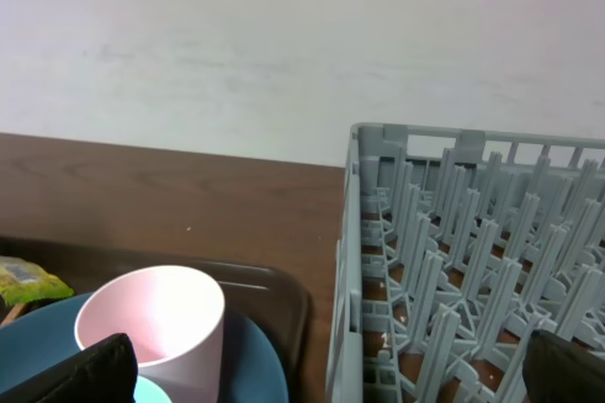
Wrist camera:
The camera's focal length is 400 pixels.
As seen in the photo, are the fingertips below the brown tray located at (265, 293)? yes
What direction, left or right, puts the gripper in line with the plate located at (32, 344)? left
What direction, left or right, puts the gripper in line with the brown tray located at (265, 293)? left
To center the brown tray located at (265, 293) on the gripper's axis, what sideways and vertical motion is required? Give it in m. left 0.051; down 0.138
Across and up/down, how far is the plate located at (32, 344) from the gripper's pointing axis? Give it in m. left 0.183; down 0.105
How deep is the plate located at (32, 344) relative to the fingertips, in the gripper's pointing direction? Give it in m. 0.122
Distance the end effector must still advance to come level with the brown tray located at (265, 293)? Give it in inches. 8.9
